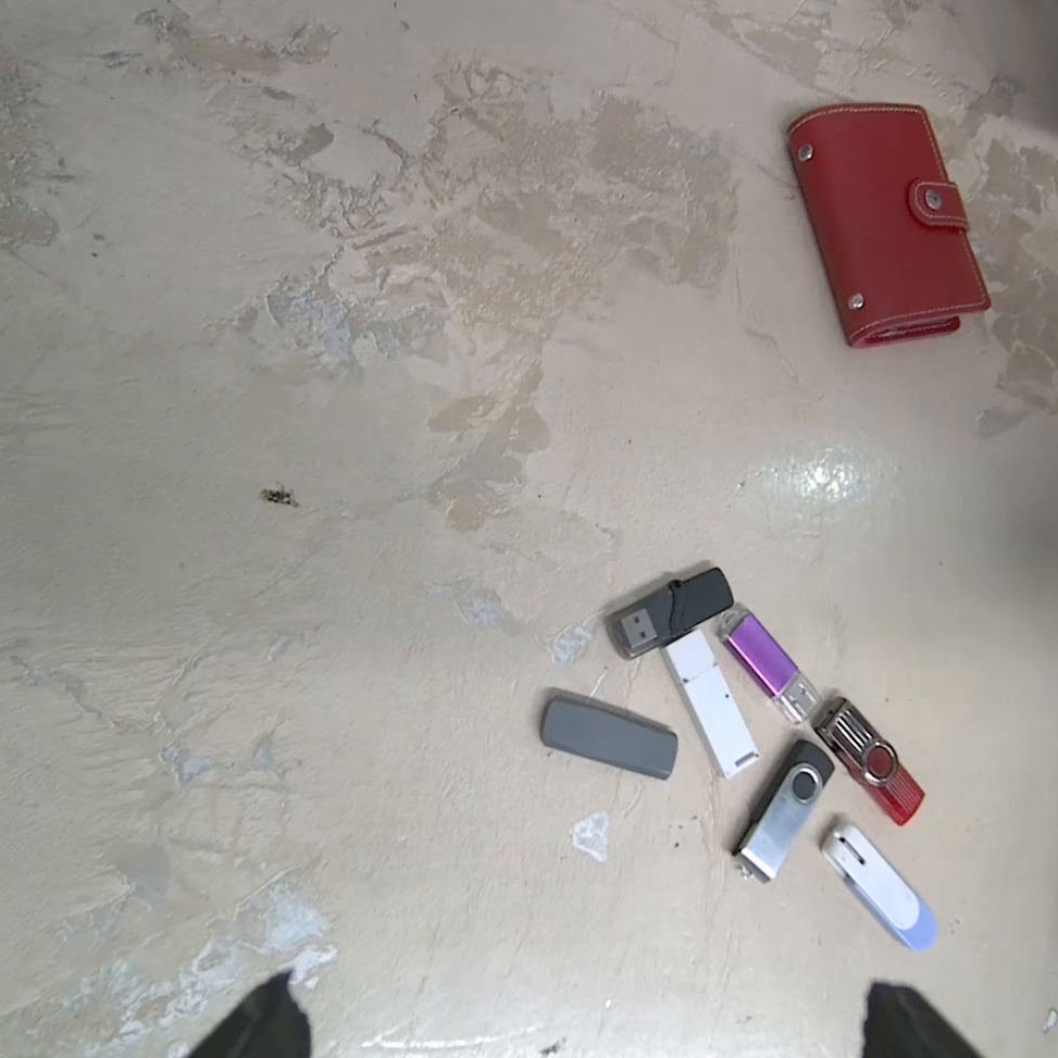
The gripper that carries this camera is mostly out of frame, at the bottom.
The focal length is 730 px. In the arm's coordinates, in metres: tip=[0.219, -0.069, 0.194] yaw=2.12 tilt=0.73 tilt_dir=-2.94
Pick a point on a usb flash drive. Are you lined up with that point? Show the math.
Usb flash drive: at (694, 664)
Spot straight below the gripper: (455, 864)
Error right in the picture ≈ 0.091 m
Error up in the picture ≈ 0.071 m
Picture right, in the arm's axes = (cos(yaw), sin(yaw)) = (cos(2.12), sin(2.12)) = (-0.522, 0.853)
Picture up, in the arm's axes = (-sin(yaw), cos(yaw)) = (-0.853, -0.522)
Move = error right × picture right + error up × picture up = 0.091 × (-0.522, 0.853) + 0.071 × (-0.853, -0.522) = (-0.108, 0.041) m
New position = tip + move = (0.219, -0.069) + (-0.108, 0.041) = (0.111, -0.028) m
Distance to move = √((-0.108)² + 0.041²) = 0.116 m
Lined up (within 0.02 m)? 0.116 ≥ 0.02, so no
